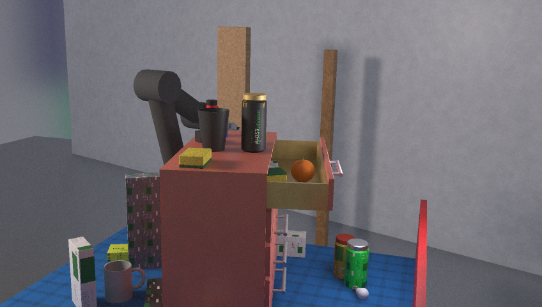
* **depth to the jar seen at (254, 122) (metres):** 1.32
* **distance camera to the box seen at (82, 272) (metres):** 1.32
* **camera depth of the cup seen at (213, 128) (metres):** 1.32
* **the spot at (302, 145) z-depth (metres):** 1.63
